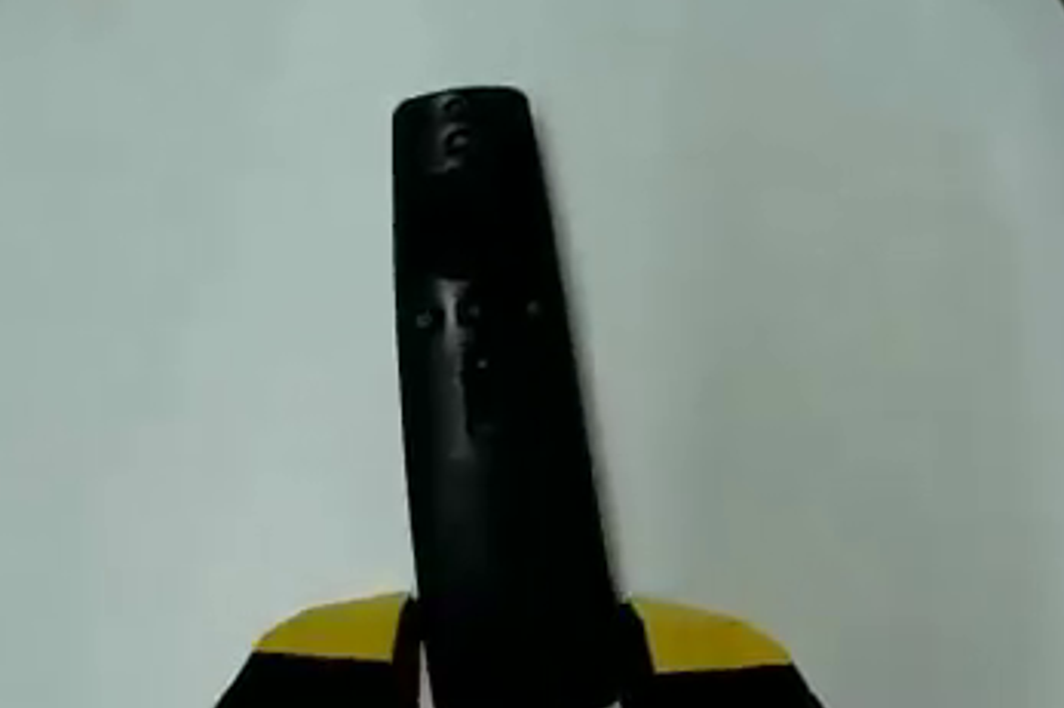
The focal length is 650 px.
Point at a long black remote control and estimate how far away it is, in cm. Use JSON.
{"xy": [513, 574], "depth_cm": 10.7}
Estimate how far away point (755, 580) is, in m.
0.13
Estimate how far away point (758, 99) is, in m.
0.19
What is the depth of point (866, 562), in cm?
12.8
